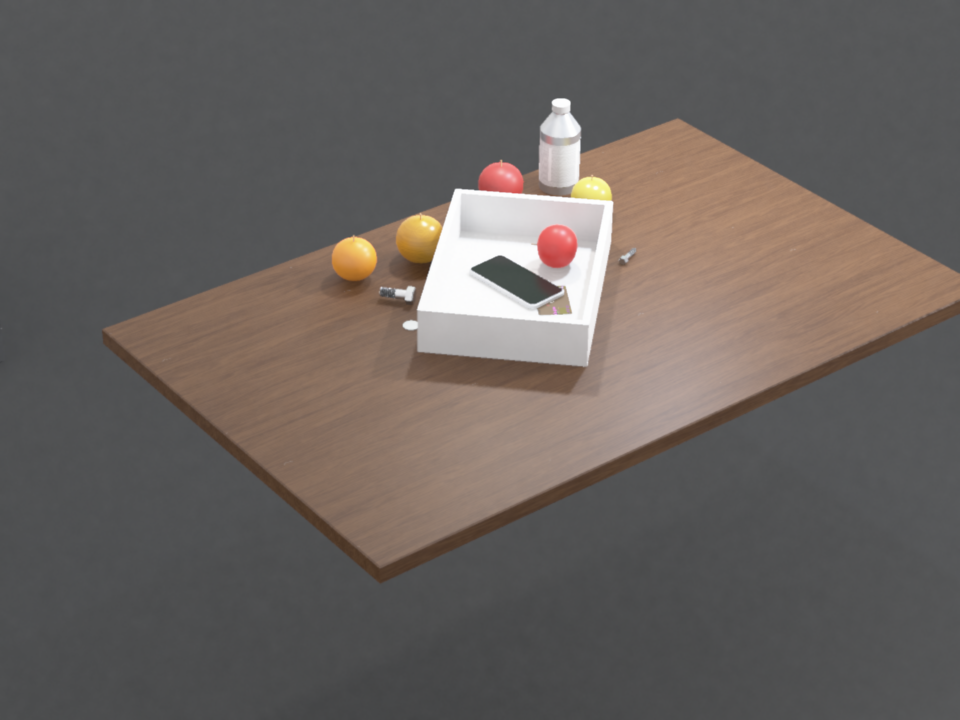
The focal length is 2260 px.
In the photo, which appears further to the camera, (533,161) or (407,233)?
(533,161)

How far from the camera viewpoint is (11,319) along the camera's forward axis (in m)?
5.10

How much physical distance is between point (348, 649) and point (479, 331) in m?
0.98

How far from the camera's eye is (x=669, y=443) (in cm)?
328.8

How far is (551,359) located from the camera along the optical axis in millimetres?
3425

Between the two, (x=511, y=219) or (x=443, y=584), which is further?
(x=443, y=584)

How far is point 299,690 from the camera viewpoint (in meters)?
4.07

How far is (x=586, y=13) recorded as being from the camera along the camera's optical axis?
6.51 metres

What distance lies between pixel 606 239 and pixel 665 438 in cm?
46.5

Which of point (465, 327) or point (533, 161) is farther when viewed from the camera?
point (533, 161)

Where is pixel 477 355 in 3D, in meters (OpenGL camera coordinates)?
(-0.004, 0.007, -3.441)

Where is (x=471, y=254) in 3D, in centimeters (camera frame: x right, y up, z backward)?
(-1.4, 17.2, -369.2)

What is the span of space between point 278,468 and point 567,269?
69.5 centimetres

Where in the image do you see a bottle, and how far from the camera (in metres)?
(559, 150), 3.819 metres

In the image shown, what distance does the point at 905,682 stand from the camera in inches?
161.70

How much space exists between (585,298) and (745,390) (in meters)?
0.34

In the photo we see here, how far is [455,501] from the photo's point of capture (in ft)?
10.29

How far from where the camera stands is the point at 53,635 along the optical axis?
4.19 m
